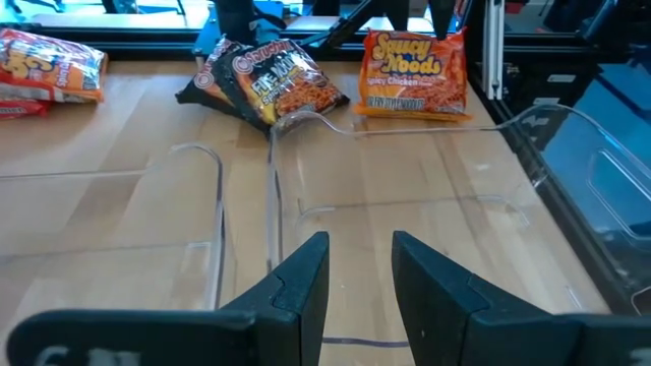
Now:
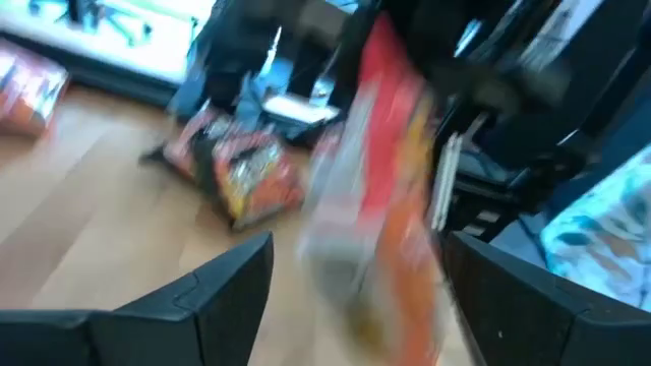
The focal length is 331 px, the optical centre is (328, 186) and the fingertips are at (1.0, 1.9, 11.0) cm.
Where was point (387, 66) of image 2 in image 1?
out of view
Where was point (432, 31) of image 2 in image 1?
out of view
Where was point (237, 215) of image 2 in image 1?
[271, 120]
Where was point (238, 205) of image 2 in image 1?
[270, 111]
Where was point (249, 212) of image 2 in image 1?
[282, 115]
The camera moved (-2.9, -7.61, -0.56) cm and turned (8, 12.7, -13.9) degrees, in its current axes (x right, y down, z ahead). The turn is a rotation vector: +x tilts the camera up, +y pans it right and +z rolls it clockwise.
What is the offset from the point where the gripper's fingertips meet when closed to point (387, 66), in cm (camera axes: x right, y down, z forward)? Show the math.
In image 1: out of view, so can't triangulate
Estimated depth ~ 15.8 cm
Right of the camera = (x - centre x) * depth / focal length = (387 - 328) * 15.8 / 331 = 2.8 cm
Down from the camera = (y - centre y) * depth / focal length = (66 - 186) * 15.8 / 331 = -5.7 cm
From the fingertips = (right, down, depth) - fingertips = (2.8, -5.7, 15.8) - (1.0, 1.9, 11.0) = (1.8, -7.6, 4.8) cm
Would closing now pinch that exact spot? no
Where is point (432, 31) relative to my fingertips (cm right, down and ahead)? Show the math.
In image 1: out of view, so can't triangulate
Estimated depth ~ 16.8 cm
Right of the camera ~ 5.4 cm
Down from the camera ~ -8.0 cm
From the fingertips = (right, down, depth) - fingertips = (5.4, -8.0, 16.8) - (1.0, 1.9, 11.0) = (4.4, -9.9, 5.8) cm
Would closing now pinch that exact spot? no
